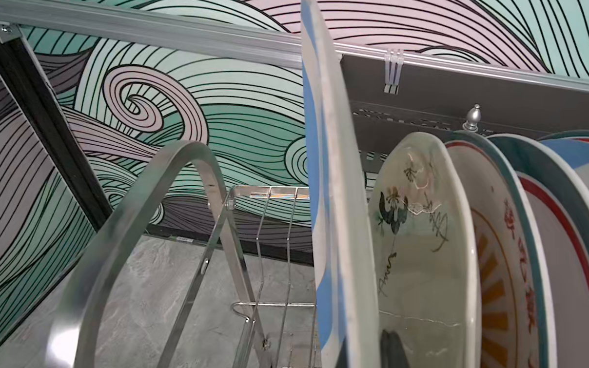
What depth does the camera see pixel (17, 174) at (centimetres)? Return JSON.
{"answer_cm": 62.3}

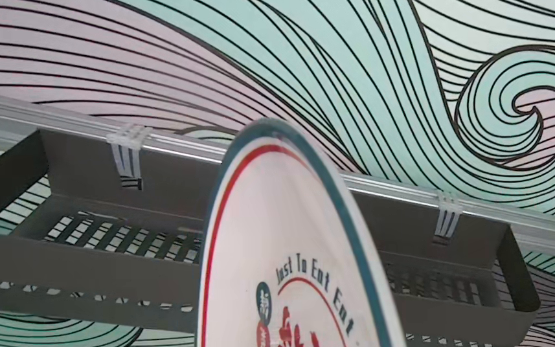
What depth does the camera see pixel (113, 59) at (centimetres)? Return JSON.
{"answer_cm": 42.7}

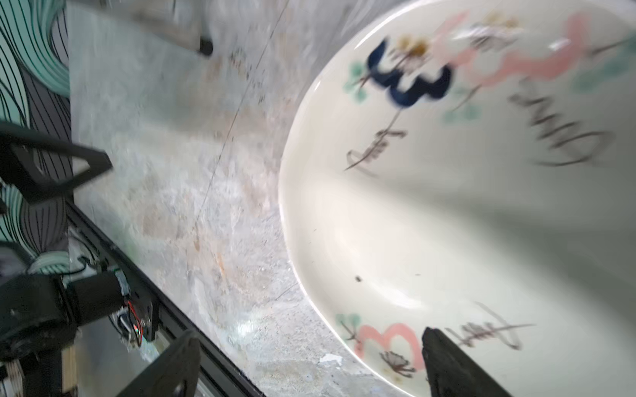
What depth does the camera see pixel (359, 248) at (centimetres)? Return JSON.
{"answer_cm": 18.1}

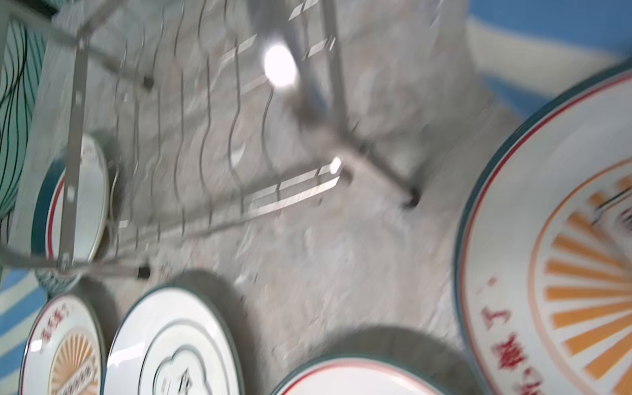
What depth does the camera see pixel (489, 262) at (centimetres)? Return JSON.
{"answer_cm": 18.3}

